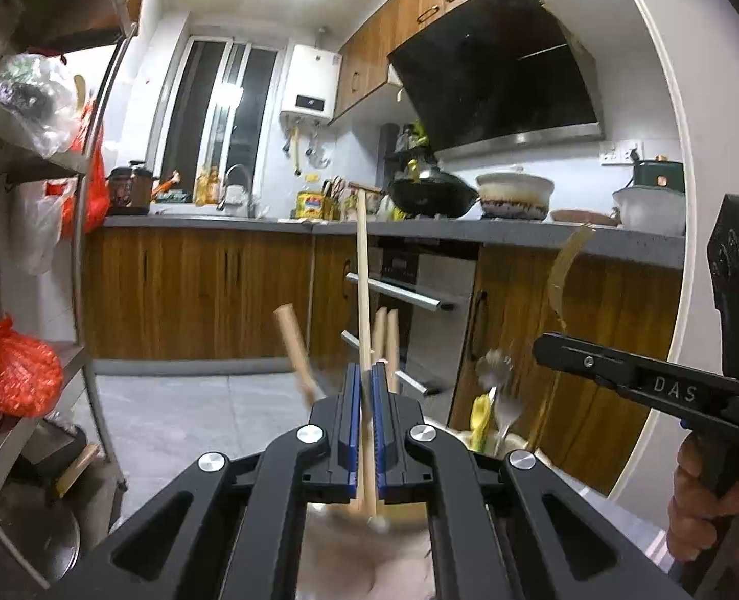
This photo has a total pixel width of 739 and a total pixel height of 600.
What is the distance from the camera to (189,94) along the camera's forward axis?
61.75 inches

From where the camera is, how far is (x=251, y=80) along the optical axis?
1.755 meters

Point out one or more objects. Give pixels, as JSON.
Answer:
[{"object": "long wooden chopstick", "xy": [361, 280]}]

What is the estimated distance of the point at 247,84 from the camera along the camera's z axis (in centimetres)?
174.8

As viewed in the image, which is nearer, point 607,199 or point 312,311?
point 607,199

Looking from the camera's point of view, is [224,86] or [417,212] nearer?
[417,212]

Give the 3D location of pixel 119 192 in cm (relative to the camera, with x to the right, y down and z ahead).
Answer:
(-119.9, -51.7, 108.8)

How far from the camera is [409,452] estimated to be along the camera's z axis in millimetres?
78

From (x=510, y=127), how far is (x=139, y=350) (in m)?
1.923

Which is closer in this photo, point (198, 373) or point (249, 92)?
point (198, 373)

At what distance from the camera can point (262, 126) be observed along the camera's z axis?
1.879m

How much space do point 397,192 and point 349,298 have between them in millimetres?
440

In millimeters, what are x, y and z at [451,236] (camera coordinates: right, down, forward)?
(176, -136, 655)

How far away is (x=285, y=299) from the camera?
1530 millimetres

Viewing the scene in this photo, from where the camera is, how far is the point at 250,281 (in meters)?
1.430

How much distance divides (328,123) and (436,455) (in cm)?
221.3

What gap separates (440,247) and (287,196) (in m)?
1.496

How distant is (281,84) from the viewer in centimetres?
180.7
